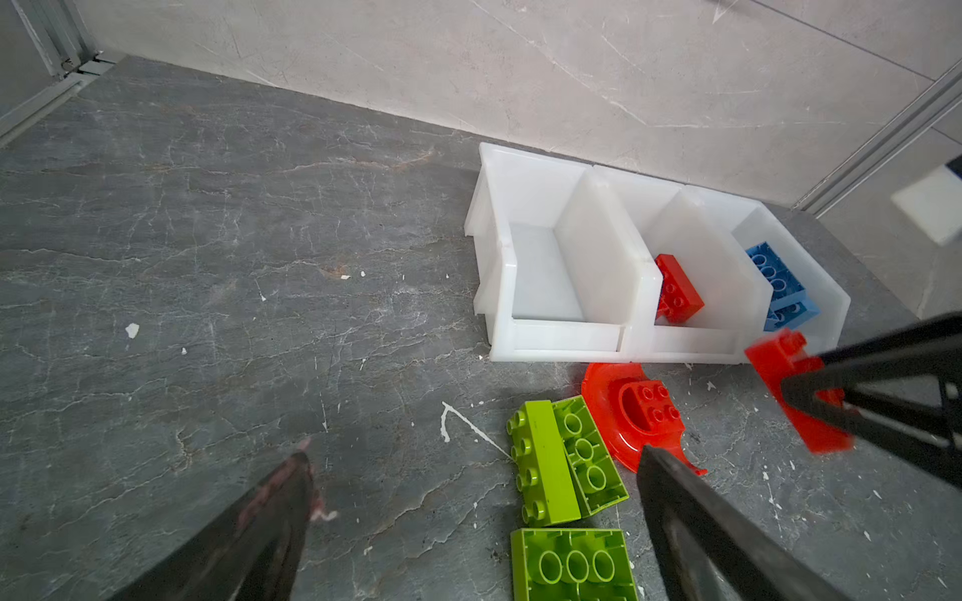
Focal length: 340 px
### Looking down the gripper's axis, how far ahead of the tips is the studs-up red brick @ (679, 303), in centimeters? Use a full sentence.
Looking down the gripper's axis, the fingertips are behind the studs-up red brick @ (679, 303) by 22.9cm.

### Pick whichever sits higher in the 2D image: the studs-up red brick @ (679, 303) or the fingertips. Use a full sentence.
The studs-up red brick @ (679, 303) is higher in the 2D image.

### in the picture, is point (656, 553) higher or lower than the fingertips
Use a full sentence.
In the picture, point (656, 553) appears lower than the fingertips.

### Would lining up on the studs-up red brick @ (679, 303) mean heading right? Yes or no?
yes

